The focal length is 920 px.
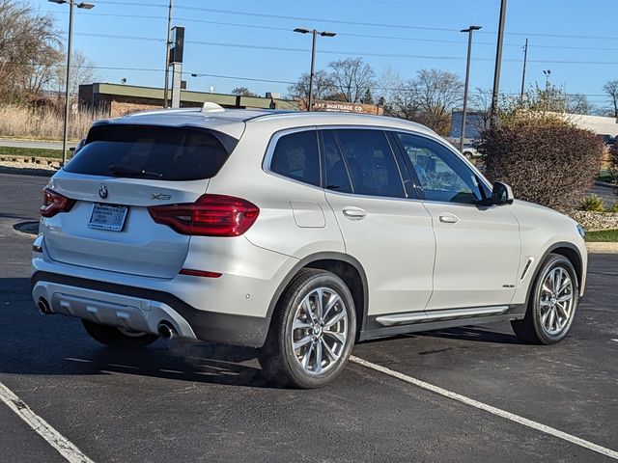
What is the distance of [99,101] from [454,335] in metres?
63.9

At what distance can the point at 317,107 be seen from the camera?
5181cm

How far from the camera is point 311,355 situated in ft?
19.9

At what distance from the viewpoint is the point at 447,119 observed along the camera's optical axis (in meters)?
75.5

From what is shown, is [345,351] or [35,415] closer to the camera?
[35,415]

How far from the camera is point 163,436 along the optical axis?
4984 millimetres

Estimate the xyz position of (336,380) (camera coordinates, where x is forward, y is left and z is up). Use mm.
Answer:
(6398, -192, -1041)

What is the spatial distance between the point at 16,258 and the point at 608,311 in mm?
7215

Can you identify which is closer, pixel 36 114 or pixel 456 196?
pixel 456 196

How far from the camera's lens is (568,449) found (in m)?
5.14

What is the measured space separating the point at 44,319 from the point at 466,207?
12.2 feet

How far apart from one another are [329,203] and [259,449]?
188 centimetres

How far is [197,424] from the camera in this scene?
17.1 ft

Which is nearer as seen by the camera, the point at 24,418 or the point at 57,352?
the point at 24,418

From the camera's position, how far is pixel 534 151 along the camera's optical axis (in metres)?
19.0

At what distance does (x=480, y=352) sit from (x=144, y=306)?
3275 mm

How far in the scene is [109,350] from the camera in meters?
6.98

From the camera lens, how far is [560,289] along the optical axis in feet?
26.7

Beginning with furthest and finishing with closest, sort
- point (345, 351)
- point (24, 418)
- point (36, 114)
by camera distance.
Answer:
point (36, 114) > point (345, 351) > point (24, 418)

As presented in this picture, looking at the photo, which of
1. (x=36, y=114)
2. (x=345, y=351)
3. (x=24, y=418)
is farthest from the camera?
(x=36, y=114)

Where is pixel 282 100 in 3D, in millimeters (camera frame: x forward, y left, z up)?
(54094, 1566, 7717)

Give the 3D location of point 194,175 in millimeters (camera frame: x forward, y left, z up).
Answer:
(5672, 708, 349)

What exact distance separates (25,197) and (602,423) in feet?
59.1
